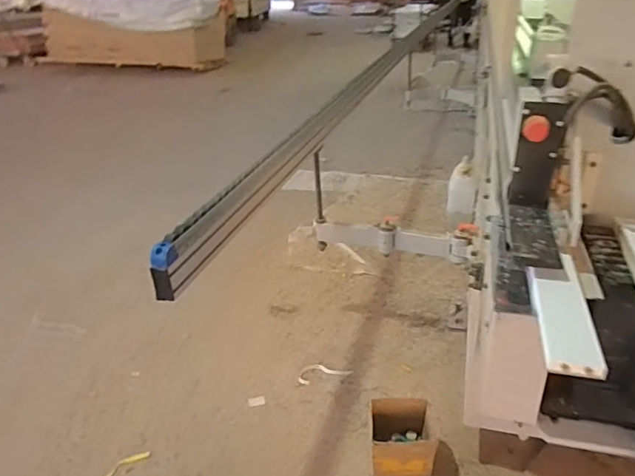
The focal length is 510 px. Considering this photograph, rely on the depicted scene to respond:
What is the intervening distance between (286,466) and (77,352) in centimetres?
114.1

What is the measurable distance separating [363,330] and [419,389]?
0.429m

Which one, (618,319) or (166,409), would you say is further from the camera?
(166,409)

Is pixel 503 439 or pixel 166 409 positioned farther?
pixel 166 409

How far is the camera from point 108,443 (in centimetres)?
178.6

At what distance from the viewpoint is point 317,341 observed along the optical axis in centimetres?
220.4

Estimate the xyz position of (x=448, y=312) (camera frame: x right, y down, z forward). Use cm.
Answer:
(58.5, 33.4, 223.7)

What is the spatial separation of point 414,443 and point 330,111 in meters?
1.206

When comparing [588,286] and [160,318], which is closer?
[588,286]

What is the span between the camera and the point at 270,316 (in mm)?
2359

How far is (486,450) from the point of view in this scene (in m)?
1.644

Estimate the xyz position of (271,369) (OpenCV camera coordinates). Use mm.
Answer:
(-183, 534, 2051)

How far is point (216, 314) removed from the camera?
2.380 meters

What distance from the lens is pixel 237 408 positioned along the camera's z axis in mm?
1886

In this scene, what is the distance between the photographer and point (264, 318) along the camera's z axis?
2.352 m

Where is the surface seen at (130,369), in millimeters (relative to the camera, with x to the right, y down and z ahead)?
(-768, 544, 2113)

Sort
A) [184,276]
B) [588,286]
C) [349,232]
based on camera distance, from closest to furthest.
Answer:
[588,286]
[184,276]
[349,232]

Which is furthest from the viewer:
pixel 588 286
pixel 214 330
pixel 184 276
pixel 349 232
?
pixel 349 232

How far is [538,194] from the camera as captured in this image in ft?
3.352

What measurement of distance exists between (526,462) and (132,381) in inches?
58.91

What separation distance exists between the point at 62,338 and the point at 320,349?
45.73 inches

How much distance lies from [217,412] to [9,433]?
77.7cm

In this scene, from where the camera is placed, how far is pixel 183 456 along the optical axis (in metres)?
1.711
